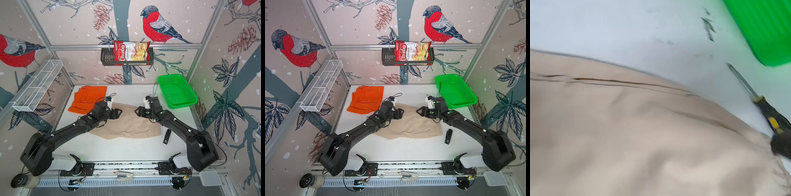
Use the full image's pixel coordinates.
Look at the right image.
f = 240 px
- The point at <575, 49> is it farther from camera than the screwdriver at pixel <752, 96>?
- No.
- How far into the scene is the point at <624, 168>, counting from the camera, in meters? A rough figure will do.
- 0.26 m.
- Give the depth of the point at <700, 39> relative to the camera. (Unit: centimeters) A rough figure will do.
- 42 cm.
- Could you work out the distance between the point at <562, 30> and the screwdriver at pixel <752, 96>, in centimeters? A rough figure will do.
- 33 cm.
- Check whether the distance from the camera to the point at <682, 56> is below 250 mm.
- No.
